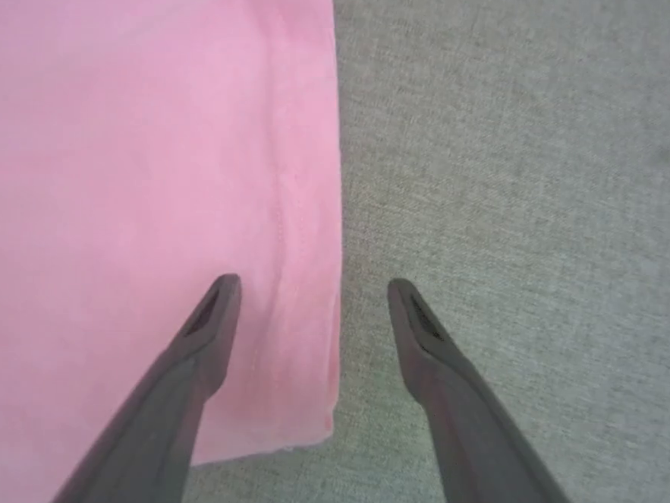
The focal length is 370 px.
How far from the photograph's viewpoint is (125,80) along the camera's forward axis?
113mm

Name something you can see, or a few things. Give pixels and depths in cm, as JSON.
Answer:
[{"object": "hem", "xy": [308, 207], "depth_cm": 11.7}]

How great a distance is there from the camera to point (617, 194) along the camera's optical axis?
0.13 meters

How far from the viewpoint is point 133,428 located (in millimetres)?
59

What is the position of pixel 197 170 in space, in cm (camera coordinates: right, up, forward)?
(-4.2, 2.5, 11.3)

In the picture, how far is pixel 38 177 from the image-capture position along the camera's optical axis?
4.24 inches

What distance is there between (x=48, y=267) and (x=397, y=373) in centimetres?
11.2

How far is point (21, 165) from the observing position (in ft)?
0.35

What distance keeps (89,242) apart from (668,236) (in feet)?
0.62

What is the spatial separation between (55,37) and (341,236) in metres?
0.11

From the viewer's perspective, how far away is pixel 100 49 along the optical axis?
0.11m

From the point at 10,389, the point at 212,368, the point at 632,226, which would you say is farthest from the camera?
the point at 632,226

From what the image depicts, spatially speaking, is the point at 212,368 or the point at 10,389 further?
the point at 10,389

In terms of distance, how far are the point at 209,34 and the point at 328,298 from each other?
93 millimetres

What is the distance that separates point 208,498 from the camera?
0.11m

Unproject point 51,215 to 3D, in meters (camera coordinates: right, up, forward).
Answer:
(-0.087, 0.011, 0.107)

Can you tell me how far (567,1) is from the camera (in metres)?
0.14

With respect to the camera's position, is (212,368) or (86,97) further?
(86,97)
